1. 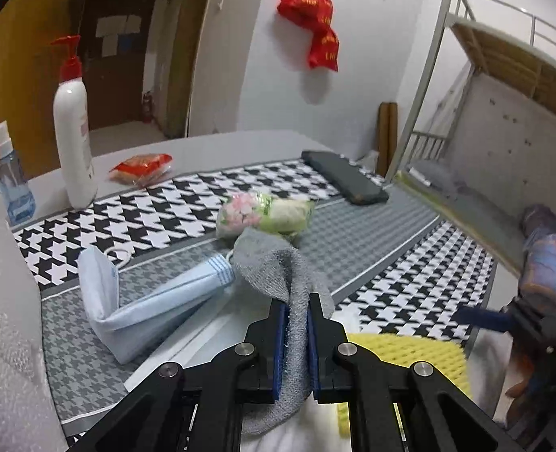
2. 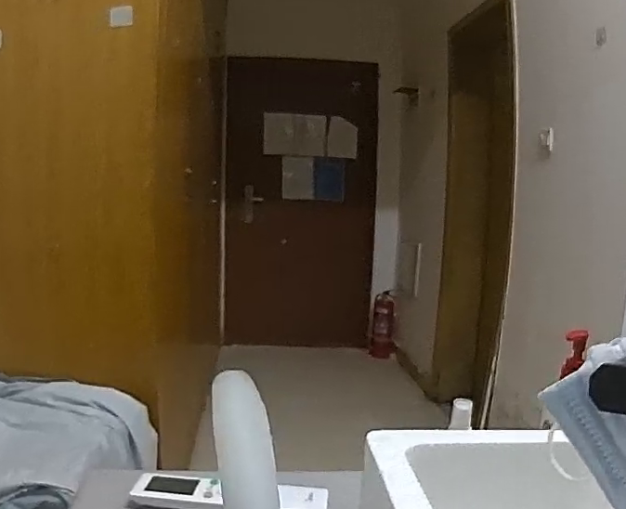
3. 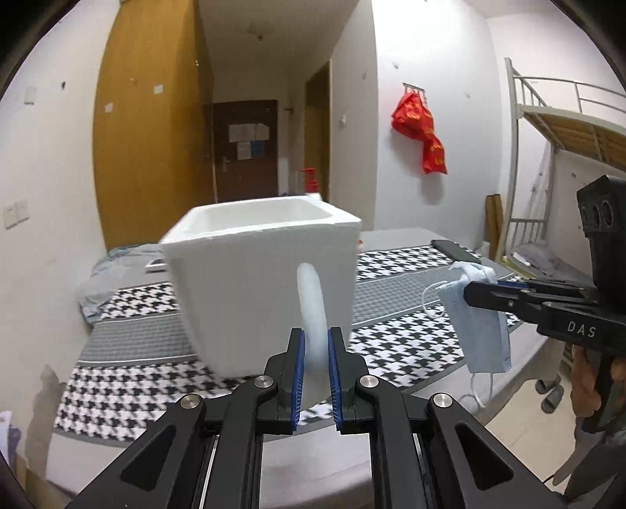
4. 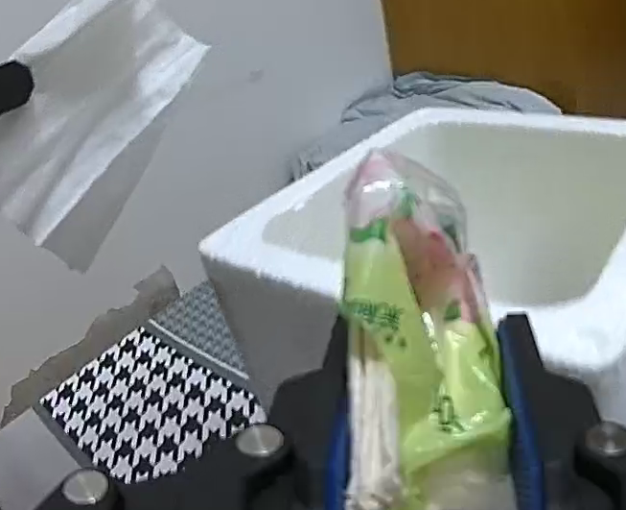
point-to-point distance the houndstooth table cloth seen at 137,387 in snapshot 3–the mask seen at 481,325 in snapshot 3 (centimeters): 36
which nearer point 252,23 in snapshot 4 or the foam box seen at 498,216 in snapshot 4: foam box seen at 498,216 in snapshot 4
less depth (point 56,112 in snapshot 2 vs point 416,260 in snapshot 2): point 56,112 in snapshot 2
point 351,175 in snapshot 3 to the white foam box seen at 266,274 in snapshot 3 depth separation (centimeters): 159
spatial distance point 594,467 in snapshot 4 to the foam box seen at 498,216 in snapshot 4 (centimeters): 27
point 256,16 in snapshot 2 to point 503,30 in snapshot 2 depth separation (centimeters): 154
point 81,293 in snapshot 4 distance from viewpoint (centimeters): 119
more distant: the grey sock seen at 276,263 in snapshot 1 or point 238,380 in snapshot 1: grey sock seen at 276,263 in snapshot 1
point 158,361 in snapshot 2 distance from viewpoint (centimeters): 150
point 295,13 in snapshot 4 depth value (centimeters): 142
